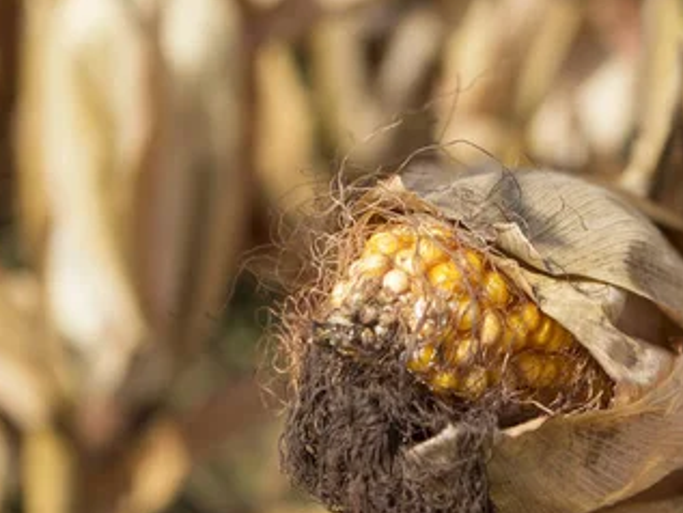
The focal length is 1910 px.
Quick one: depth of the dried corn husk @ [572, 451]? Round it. 32 cm.
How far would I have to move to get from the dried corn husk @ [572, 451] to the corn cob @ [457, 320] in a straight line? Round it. 3 cm.
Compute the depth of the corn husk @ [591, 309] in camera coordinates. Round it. 32 cm.
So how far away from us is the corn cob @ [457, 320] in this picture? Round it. 32 cm.
